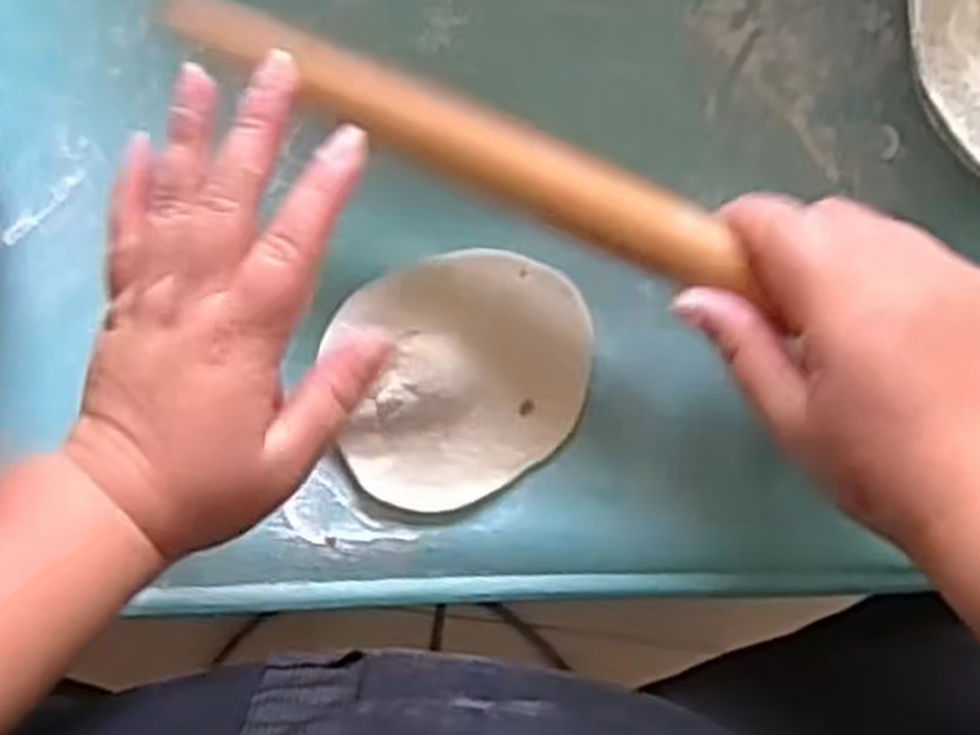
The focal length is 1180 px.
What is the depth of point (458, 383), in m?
0.431
